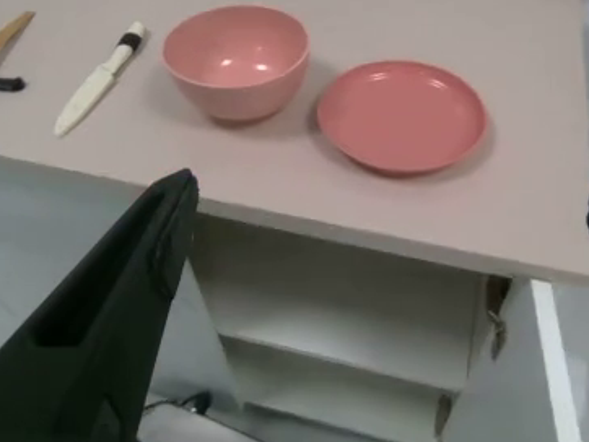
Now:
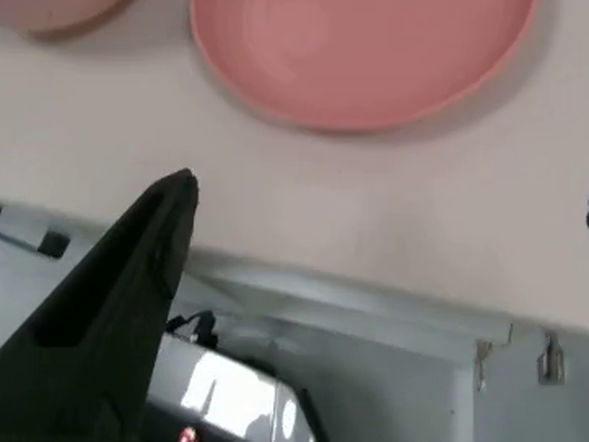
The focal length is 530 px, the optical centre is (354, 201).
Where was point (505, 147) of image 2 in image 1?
[472, 188]
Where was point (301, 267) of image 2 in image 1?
[377, 234]
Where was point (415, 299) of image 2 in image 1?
[434, 249]
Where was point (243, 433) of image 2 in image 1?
out of view
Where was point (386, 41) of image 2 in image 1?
[412, 142]
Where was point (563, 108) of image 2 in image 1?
[499, 174]
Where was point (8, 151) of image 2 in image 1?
[208, 178]
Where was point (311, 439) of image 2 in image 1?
out of view
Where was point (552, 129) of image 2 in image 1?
[494, 182]
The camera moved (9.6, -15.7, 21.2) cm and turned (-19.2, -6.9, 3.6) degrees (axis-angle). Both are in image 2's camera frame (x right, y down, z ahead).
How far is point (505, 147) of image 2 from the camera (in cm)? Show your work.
Same point in image 1: (472, 188)
Lens distortion: small
Corrected for the turn = (472, 188) rotated by (19.2, 6.9, -3.6) degrees = (546, -13)
Parallax in y = -13 − 147 = -160 px
Pixels from centre = -13 − 201 = -214 px
Depth = (focal length × move down − pixels from centre × move ahead) ÷ parallax = (530 × (-15.7) − (-214) × 21.2) ÷ (-160) = (-8321 − (-4536.8)) ÷ (-160) = -3784.2 ÷ (-160) = 23.7 cm
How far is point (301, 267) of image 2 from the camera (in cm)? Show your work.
Same point in image 1: (377, 234)
Lens distortion: small
Corrected for the turn = (377, 234) rotated by (19.2, 6.9, -3.6) degrees = (441, 48)
Parallax in y = 48 − 267 = -219 px
Pixels from centre = 48 − 201 = -153 px
Depth = (focal length × move down − pixels from centre × move ahead) ÷ parallax = (530 × (-15.7) − (-153) × 21.2) ÷ (-219) = (-8321 − (-3243.6)) ÷ (-219) = -5077.4 ÷ (-219) = 23.2 cm
